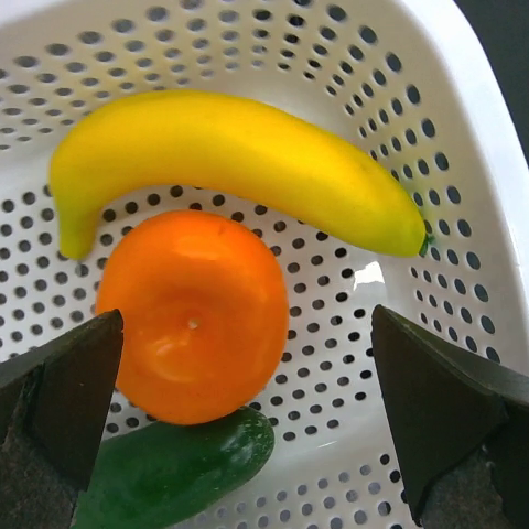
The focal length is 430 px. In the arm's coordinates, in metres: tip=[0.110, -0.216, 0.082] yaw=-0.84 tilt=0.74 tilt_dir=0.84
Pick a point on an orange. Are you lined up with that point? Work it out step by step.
Orange: at (196, 287)
Going straight down, the gripper lands at: (249, 312)
Gap right in the picture ≈ -0.019 m
Gap up in the picture ≈ 0.009 m
Picture right, in the arm's axes = (cos(yaw), sin(yaw)) = (cos(-0.84), sin(-0.84)) = (0.667, -0.745)
Picture up, in the arm's axes = (-sin(yaw), cos(yaw)) = (0.745, 0.667)
Move = gap right · picture right + gap up · picture up = -0.019 · (0.667, -0.745) + 0.009 · (0.745, 0.667) = (-0.006, 0.020) m
New position = tip + move = (0.110, -0.216) + (-0.006, 0.020) = (0.104, -0.196) m
Distance to move = √((-0.006)² + 0.020²) = 0.021 m
Lined up (within 0.02 m)? 0.021 ≥ 0.02, so no
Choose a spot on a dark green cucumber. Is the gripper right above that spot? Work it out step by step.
Dark green cucumber: at (158, 474)
Going straight down, the gripper lands at: (249, 312)
Gap right in the picture ≈ -0.042 m
Gap up in the picture ≈ -0.079 m
Picture right, in the arm's axes = (cos(yaw), sin(yaw)) = (cos(-0.84), sin(-0.84)) = (0.667, -0.745)
Picture up, in the arm's axes = (-sin(yaw), cos(yaw)) = (0.745, 0.667)
Move = gap right · picture right + gap up · picture up = -0.042 · (0.667, -0.745) + (-0.079) · (0.745, 0.667) = (-0.087, -0.021) m
New position = tip + move = (0.110, -0.216) + (-0.087, -0.021) = (0.023, -0.237) m
Distance to move = √((-0.087)² + (-0.021)²) = 0.089 m
Lined up (within 0.02 m)? 0.089 ≥ 0.02, so no
